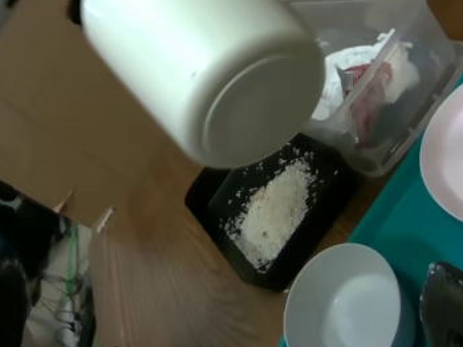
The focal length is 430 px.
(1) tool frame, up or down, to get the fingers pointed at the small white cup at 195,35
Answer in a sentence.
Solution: In the tool frame, the vertical direction toward the small white cup at 195,35 is up.
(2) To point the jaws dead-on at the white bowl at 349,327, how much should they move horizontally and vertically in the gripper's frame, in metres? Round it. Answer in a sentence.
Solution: The sideways and vertical offset from the gripper's axis to the white bowl at 349,327 is 0.12 metres to the right and 0.27 metres down.
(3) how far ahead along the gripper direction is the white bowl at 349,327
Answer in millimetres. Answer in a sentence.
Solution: The remaining forward travel before the fingers are even with the white bowl at 349,327 is 213 millimetres.
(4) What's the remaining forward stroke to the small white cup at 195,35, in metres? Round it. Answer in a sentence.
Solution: In the pointing direction, the distance still to close between the jaws and the small white cup at 195,35 is 0.06 metres.
